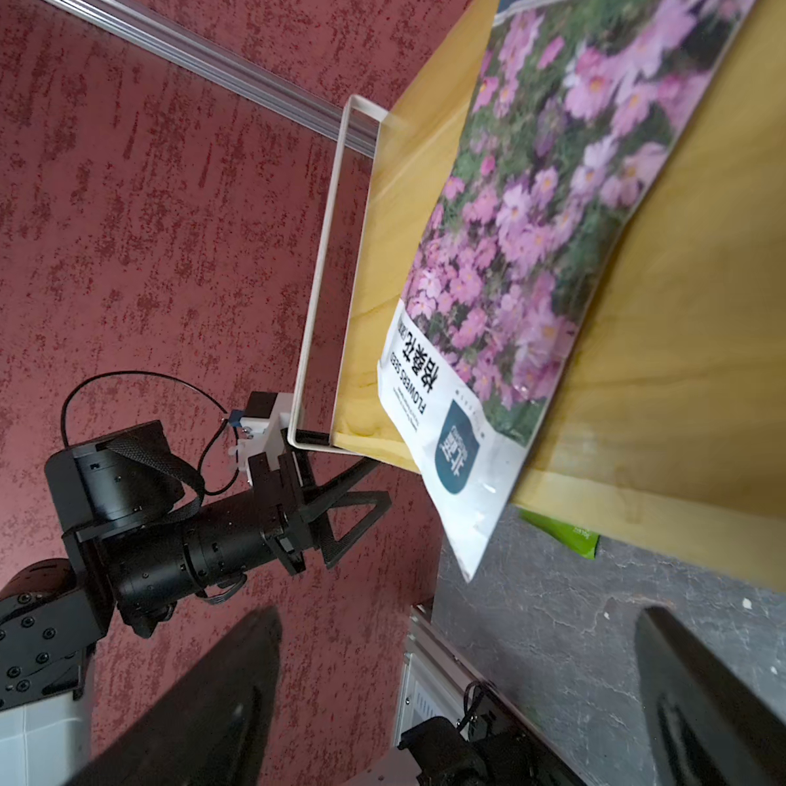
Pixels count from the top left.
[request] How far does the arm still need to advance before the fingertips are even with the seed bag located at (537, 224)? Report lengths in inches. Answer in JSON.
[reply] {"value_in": 2.4}
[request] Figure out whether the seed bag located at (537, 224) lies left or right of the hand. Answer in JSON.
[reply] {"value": "right"}
